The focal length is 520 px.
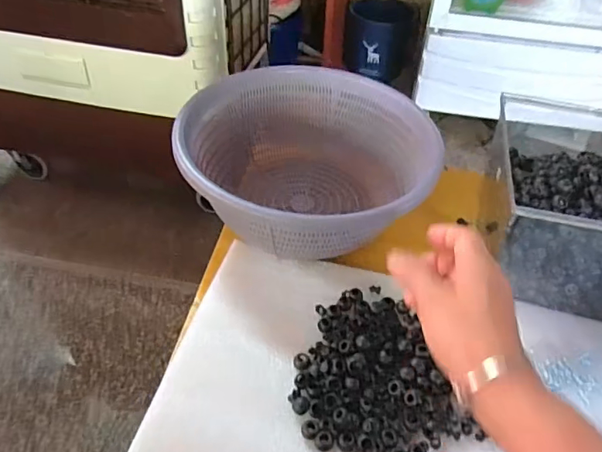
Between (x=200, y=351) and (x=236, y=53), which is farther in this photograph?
(x=236, y=53)

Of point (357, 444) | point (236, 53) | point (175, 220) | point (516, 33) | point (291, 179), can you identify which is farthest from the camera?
point (516, 33)

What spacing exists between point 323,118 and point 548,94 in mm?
1098

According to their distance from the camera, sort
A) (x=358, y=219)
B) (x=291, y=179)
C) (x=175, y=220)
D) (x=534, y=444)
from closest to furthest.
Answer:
(x=534, y=444) → (x=358, y=219) → (x=291, y=179) → (x=175, y=220)

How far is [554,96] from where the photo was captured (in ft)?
4.99

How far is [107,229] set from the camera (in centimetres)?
128.6

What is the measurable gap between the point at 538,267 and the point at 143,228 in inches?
39.07

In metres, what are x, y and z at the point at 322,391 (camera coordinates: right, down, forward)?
(0.018, 0.143, 0.446)

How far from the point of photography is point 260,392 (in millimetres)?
452

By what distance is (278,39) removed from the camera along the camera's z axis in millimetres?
1473

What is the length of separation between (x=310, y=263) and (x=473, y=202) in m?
0.22

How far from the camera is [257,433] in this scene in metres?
0.43

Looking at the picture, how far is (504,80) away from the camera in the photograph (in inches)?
59.82

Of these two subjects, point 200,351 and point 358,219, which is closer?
point 200,351

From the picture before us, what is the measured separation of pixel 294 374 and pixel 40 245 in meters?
1.00

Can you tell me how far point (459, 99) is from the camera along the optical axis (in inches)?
61.39

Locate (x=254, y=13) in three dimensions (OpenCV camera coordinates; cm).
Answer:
(-10.2, -46.3, 112.8)

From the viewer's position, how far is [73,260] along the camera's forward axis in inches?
48.21

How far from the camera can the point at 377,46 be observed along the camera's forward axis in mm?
1767

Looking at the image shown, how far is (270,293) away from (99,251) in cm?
84.6

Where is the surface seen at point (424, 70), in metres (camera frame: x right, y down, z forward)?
(0.364, -0.460, 1.526)

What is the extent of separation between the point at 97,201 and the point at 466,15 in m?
1.11

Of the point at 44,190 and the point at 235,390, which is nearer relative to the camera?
the point at 235,390
